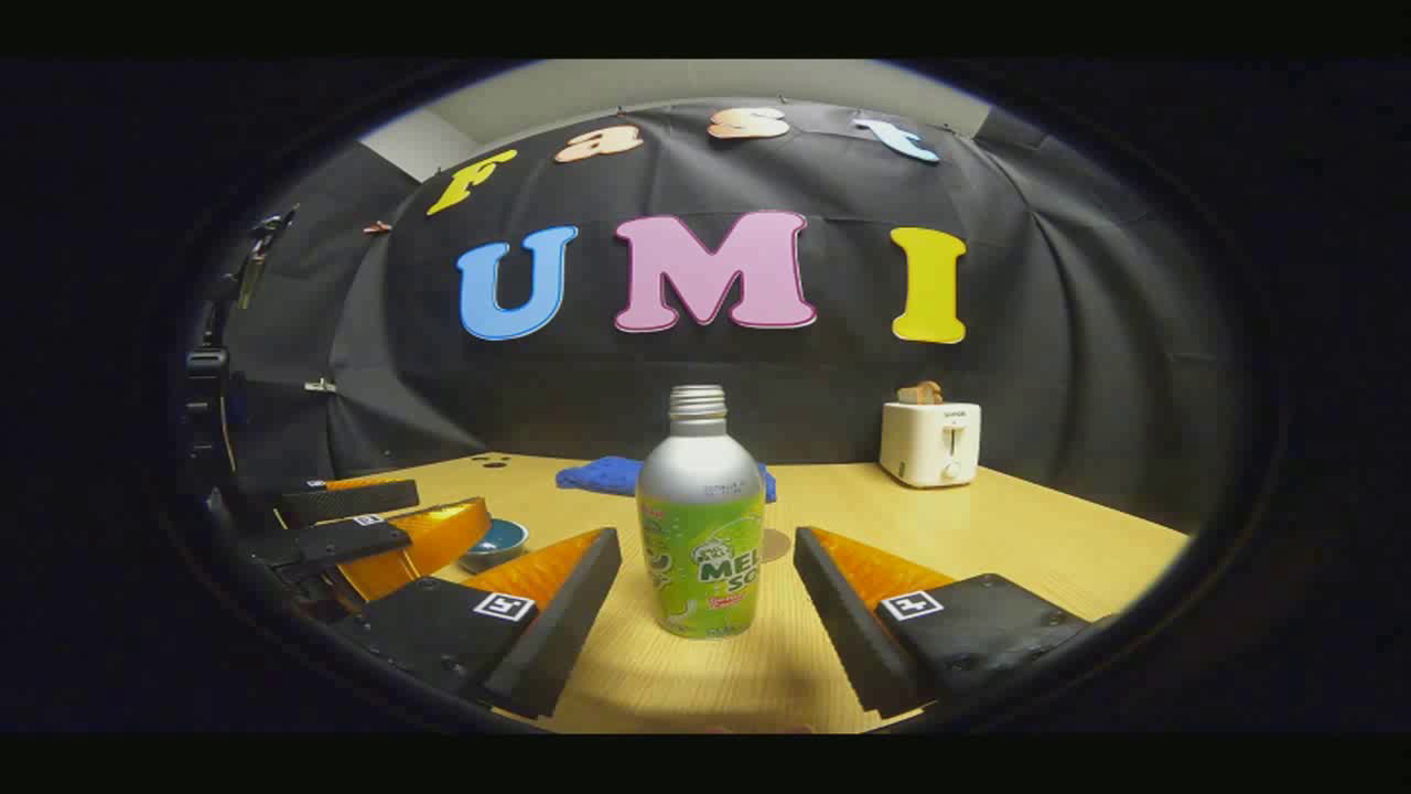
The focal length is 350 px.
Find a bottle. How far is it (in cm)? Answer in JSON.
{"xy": [702, 529], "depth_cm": 17.1}
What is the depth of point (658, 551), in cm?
18.2
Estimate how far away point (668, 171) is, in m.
0.623
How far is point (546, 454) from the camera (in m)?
0.726
